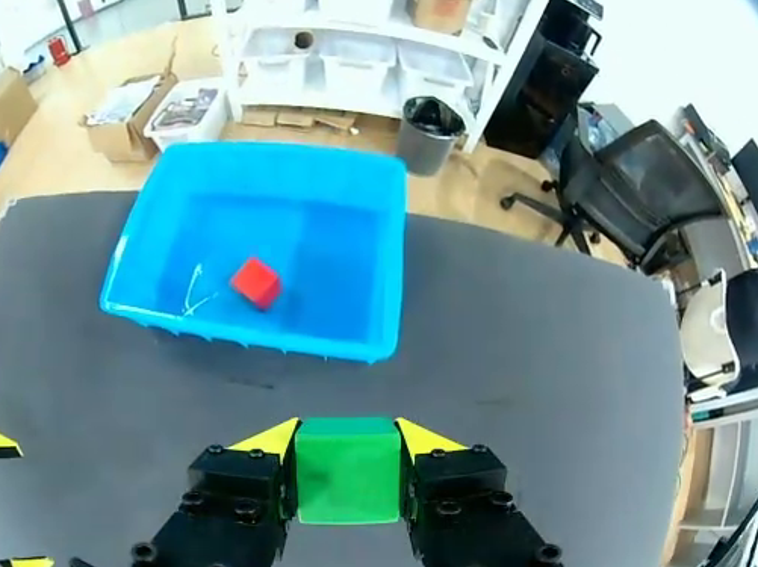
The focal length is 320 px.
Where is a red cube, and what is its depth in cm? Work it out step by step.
Position in the image: (254, 281)
Endpoints: (246, 298), (270, 267)
Size in pixels = √((270 - 246)² + (298 - 267)²) = 39 px
Actual size ≈ 3.1 cm
Distance = focal length × actual size / size in pixels = 320 × 3.1 / 39 = 25.4 cm
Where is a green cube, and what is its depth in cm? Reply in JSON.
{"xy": [347, 481], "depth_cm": 9.2}
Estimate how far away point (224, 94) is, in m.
1.09
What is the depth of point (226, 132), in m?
1.25
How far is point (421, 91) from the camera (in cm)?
106.7
